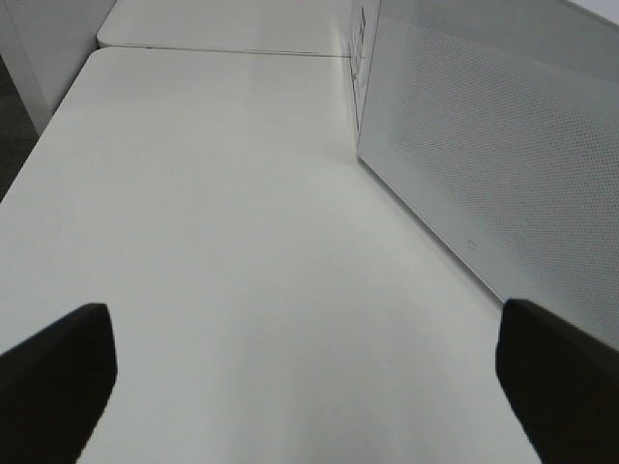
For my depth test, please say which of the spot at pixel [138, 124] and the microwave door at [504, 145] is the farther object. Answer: spot at pixel [138, 124]
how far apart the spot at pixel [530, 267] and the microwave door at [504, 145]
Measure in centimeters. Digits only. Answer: 8.9
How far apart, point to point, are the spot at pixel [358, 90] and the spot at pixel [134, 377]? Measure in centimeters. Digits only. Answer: 35.3
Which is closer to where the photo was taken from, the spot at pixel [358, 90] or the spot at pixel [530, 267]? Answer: spot at pixel [530, 267]
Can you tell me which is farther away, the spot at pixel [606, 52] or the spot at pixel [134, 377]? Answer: spot at pixel [134, 377]
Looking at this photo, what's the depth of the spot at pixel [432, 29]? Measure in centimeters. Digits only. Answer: 34.9
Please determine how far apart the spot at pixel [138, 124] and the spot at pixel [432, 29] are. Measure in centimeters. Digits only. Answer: 33.5
